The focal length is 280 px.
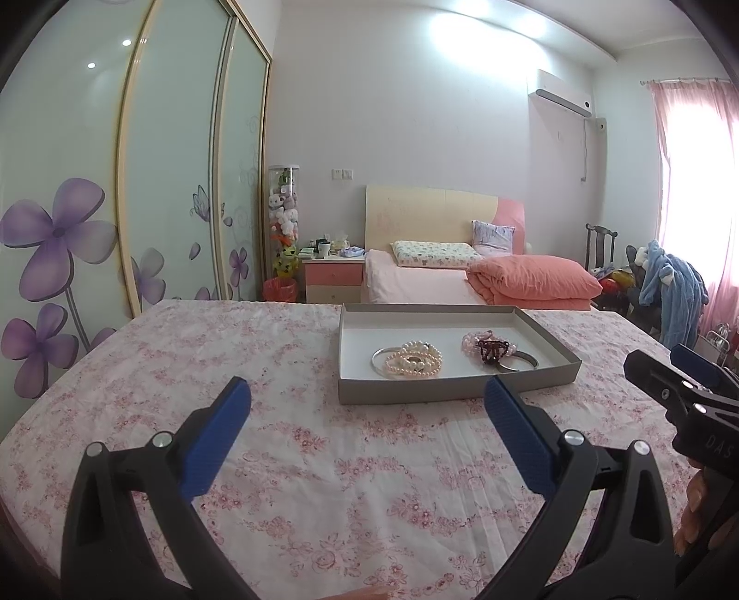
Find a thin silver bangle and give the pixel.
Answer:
(381, 365)

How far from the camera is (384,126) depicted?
2061 mm

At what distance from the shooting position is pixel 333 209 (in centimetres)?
229.3

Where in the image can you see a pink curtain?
(693, 194)

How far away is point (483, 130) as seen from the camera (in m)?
2.088

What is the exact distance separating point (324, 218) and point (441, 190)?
1.021m

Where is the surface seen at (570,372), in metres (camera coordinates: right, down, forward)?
(0.272, 0.096, 0.305)

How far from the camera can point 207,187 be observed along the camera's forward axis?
4.269 ft

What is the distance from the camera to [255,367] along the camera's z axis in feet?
1.127

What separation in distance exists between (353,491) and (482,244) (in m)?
2.372

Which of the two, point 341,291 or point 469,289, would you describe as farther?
point 341,291

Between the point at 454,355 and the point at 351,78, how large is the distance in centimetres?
249.6

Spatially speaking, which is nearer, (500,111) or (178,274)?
(178,274)

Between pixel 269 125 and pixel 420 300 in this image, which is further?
pixel 269 125

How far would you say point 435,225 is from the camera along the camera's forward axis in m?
2.311

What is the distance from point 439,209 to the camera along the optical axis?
2.271m

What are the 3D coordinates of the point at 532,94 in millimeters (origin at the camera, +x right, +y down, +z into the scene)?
(1631, -2058, 1906)

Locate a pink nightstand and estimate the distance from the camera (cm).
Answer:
[333, 277], 212.5 cm

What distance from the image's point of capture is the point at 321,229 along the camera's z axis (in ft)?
7.685

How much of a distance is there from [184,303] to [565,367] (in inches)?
27.60
